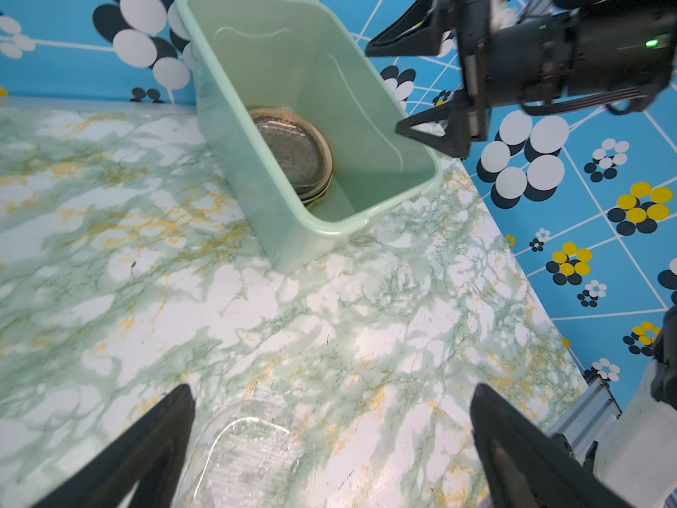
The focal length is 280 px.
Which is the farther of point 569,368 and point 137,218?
point 569,368

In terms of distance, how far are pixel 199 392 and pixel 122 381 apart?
0.09 m

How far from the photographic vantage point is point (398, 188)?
0.46 m

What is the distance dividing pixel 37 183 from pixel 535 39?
56.7 cm

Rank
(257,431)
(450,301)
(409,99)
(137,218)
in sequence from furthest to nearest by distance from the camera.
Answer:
(409,99) → (450,301) → (137,218) → (257,431)

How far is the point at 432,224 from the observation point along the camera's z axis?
641mm

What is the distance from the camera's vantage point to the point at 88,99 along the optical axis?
44.3 centimetres

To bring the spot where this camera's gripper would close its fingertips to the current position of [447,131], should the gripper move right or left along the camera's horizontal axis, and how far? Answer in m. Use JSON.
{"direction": "right", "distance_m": 0.115}

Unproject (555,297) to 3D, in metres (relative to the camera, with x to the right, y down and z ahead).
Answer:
(0.531, 0.097, 0.718)

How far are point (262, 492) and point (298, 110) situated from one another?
590 mm

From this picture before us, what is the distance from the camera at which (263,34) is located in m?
0.43

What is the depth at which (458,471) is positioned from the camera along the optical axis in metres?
0.45

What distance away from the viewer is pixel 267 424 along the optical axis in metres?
0.37

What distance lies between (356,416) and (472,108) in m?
0.39

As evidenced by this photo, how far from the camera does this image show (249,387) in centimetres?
37.7

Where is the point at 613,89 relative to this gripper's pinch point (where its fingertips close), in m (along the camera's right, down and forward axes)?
(0.202, -0.156, 0.106)

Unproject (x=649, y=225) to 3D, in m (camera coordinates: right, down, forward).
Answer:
(0.600, -0.053, 0.562)

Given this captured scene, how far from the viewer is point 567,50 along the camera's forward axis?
0.20 m

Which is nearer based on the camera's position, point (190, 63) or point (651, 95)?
point (651, 95)

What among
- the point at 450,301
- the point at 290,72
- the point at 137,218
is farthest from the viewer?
the point at 450,301

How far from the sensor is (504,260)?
2.297 ft

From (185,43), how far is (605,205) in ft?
2.81

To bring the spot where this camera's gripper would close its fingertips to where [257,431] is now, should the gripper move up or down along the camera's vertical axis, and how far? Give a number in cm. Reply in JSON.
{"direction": "down", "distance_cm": 16.0}

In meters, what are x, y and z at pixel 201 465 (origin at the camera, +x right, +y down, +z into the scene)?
(-0.155, 0.221, 0.330)

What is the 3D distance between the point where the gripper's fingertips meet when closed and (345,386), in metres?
0.36

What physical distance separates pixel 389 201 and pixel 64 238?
1.342 feet

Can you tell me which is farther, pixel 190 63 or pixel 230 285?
pixel 190 63
